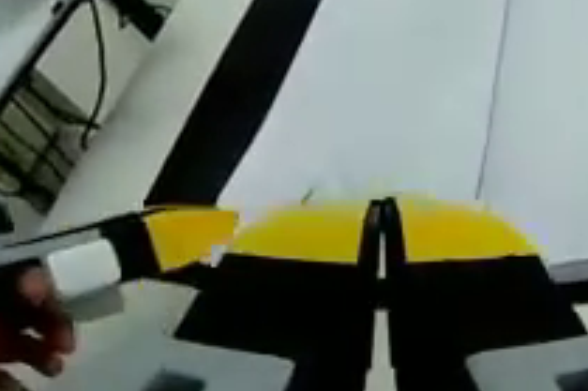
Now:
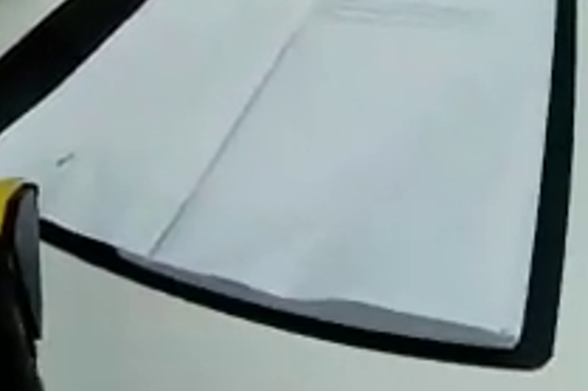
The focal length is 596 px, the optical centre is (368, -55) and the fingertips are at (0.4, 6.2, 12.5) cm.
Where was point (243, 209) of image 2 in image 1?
[554, 167]
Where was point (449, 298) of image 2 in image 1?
out of view
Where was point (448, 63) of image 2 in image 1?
out of view
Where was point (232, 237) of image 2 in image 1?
[560, 207]
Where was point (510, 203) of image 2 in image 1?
out of view
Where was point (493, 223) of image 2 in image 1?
out of view
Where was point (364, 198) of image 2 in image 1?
out of view
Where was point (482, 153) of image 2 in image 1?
out of view
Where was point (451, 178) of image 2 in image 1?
out of view
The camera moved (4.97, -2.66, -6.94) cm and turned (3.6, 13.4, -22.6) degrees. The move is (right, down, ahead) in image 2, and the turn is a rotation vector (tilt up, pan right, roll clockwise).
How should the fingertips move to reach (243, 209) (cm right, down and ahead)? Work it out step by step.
Same point in image 1: (554, 167)
Lens distortion: too large to triangulate
Depth by eye ≈ 29.2 cm
Right of the camera ≈ -6.7 cm
Down from the camera ≈ 14.1 cm
Offset = (right, down, depth) − fingertips = (-6.7, 14.1, 29.2) − (0.4, 6.2, 12.5) = (-7.1, 7.9, 16.7) cm
Would closing now pinch that exact spot? no
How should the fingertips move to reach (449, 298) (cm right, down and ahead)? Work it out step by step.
Same point in image 1: out of view, so can't triangulate
Depth by eye ≈ 22.5 cm
Right of the camera ≈ 3.5 cm
Down from the camera ≈ 15.4 cm
Offset = (right, down, depth) − fingertips = (3.5, 15.4, 22.5) − (0.4, 6.2, 12.5) = (3.1, 9.2, 10.0) cm
Would closing now pinch that exact spot? no
